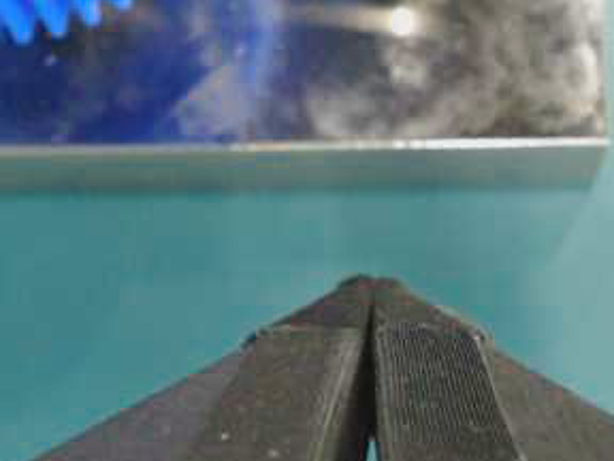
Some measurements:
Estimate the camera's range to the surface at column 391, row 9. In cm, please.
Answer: 28.0
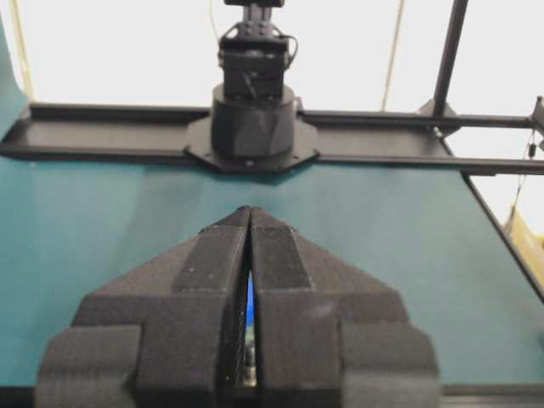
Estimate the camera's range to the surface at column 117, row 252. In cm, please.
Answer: 60.5
